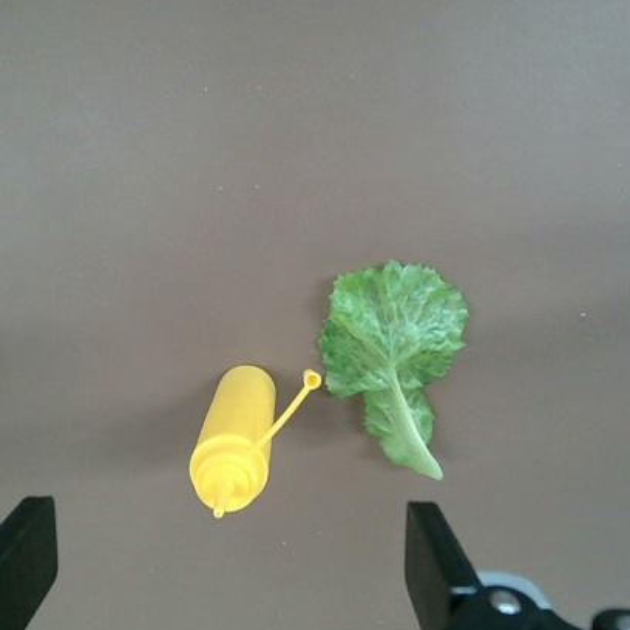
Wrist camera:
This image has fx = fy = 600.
* **fingers to the lettuce leaf at (394, 338) forward along the tool axis (cm):** 30
* **the lettuce leaf at (394, 338) lateral offset from jaws (cm; count right as positive):** +10
